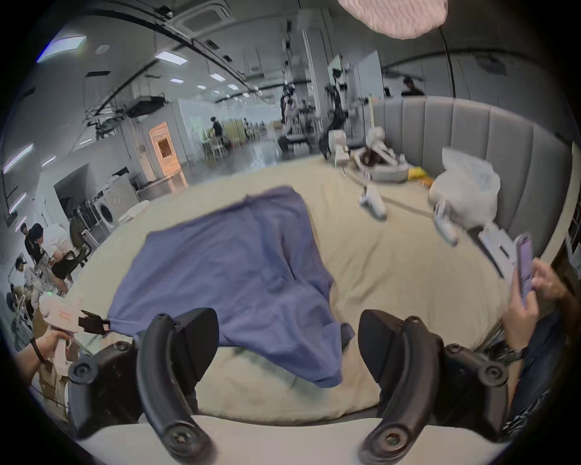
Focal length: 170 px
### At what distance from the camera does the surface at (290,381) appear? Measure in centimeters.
17.4 cm.

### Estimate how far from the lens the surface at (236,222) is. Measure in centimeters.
51.7 cm.

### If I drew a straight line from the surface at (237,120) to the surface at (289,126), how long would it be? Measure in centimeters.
355.3 cm.

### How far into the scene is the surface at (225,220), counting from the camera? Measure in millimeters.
535 mm.

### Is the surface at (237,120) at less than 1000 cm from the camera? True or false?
True.

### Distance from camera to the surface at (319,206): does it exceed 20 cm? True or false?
True.

